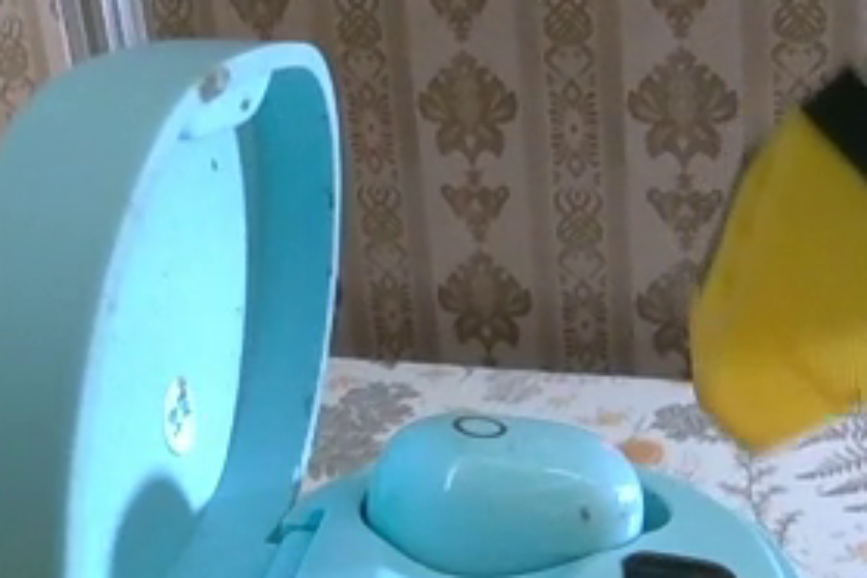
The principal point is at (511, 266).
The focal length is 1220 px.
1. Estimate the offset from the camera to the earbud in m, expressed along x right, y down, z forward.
(-0.002, 0.016, 0.087)
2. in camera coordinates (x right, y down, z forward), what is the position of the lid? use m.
(-0.020, 0.011, 0.052)
